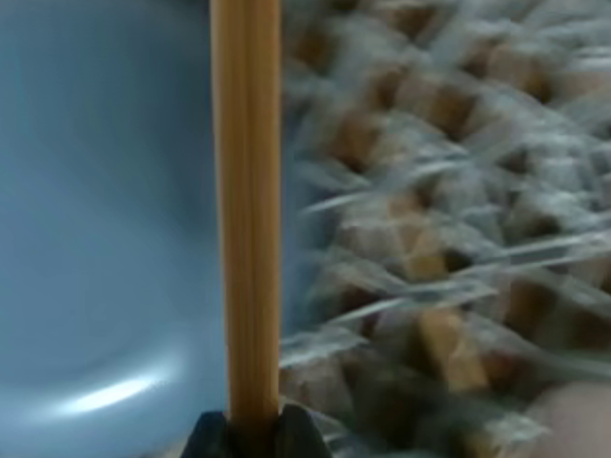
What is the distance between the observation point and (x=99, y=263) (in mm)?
206

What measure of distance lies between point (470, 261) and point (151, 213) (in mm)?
175

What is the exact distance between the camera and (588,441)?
259mm

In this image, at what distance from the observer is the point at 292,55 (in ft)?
1.056

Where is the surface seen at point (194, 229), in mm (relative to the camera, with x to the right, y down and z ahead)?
(-38, 0, 213)

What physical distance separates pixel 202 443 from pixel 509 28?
31.4 cm

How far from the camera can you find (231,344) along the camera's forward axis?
8.4 cm

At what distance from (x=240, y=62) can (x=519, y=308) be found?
282mm

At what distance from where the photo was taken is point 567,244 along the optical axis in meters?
0.326

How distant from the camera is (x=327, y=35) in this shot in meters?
0.325

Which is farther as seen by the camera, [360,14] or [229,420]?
[360,14]

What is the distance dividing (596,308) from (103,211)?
248 mm

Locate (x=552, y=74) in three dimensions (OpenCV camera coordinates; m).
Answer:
(0.129, -0.081, 0.339)

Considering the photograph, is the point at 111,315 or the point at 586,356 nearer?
the point at 111,315

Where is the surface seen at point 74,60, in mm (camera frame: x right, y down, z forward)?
(-80, -58, 210)

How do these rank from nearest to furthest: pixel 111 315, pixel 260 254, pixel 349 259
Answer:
pixel 260 254 < pixel 111 315 < pixel 349 259

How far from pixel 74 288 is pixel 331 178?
5.93 inches

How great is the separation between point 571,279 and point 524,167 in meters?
0.061

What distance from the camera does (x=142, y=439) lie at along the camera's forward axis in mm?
221

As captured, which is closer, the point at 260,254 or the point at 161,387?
the point at 260,254

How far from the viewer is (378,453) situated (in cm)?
30.0

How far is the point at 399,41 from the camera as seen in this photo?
0.330 m

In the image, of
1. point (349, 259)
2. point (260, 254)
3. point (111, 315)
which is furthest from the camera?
point (349, 259)
